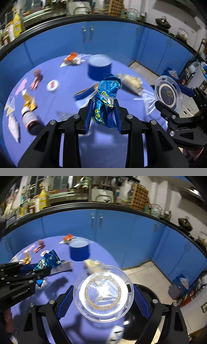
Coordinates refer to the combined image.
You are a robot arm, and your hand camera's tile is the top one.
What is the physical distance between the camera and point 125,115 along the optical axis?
0.251 feet

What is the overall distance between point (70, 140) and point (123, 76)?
186 mm

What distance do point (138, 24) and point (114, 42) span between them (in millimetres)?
519

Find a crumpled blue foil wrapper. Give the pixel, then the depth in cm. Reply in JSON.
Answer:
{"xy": [106, 100], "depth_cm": 10.0}

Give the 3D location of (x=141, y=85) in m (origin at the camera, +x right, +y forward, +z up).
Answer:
(0.103, 0.200, -0.007)

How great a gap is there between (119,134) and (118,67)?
9.02 inches

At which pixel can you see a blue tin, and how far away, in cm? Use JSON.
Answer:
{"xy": [99, 67], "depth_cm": 20.5}

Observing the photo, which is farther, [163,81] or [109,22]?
[109,22]

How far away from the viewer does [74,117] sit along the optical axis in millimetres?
73

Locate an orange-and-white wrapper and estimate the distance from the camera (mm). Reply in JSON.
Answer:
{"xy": [71, 60], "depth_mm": 263}

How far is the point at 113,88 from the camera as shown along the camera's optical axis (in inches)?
4.32

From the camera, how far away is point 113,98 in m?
0.104

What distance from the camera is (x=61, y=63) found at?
0.294m

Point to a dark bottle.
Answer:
(30, 118)

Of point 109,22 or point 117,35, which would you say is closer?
point 109,22

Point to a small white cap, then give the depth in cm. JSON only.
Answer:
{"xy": [52, 85], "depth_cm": 19.6}

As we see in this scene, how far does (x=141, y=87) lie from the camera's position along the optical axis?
19.9cm

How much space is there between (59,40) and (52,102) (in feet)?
1.098

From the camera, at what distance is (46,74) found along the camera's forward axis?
0.800ft

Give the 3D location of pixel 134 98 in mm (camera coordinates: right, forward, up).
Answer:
(83, 203, -41)

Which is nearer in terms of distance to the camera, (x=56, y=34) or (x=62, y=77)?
(x=62, y=77)

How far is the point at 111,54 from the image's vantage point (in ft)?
2.491
